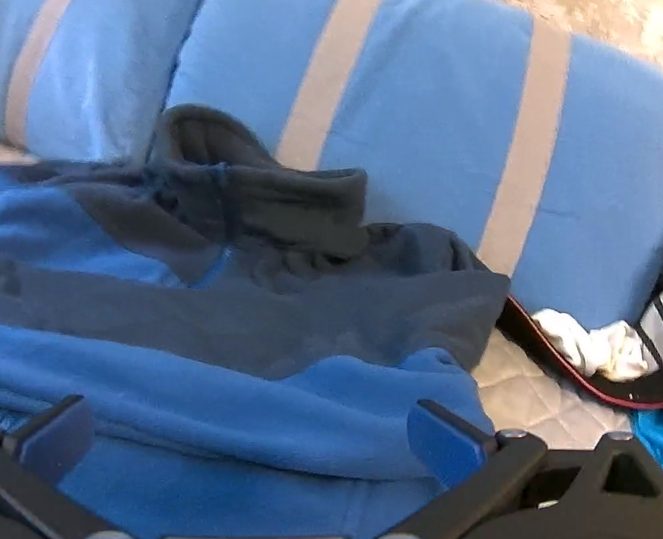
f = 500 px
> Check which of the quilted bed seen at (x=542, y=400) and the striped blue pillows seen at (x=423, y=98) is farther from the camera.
the striped blue pillows
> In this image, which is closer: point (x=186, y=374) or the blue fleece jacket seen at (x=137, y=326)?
point (x=186, y=374)
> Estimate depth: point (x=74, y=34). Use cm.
around 50 centimetres
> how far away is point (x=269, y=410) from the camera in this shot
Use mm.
around 234 millimetres
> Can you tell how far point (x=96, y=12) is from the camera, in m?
around 0.50 metres
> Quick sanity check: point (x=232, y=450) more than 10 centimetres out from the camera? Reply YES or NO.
YES
